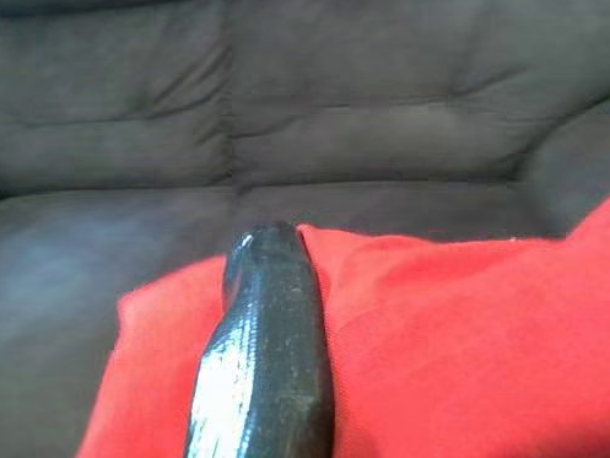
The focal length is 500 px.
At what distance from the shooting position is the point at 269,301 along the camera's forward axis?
66 millimetres

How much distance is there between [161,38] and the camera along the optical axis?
833mm

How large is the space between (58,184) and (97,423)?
3.037 feet

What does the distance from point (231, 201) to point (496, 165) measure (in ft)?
1.432

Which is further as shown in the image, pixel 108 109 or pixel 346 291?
pixel 108 109

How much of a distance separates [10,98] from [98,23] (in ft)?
0.696

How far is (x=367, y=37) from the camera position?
0.795 m

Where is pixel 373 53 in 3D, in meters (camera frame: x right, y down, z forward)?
(0.109, -0.282, 0.799)

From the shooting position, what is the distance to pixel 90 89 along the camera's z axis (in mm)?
845

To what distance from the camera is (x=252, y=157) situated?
2.861 ft

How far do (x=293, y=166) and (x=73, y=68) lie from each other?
424mm

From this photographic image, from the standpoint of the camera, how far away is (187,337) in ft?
0.267

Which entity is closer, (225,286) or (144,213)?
(225,286)

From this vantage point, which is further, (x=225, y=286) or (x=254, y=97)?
(x=254, y=97)

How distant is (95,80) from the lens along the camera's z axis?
0.843 m

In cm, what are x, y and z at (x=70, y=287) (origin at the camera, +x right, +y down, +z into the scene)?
(-30.0, 7.5, 62.4)

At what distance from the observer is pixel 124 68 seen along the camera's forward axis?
839 millimetres

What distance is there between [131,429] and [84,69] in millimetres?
909

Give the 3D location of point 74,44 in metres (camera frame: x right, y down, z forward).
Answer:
(-0.403, -0.322, 0.836)

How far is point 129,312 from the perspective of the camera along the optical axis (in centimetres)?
9.5
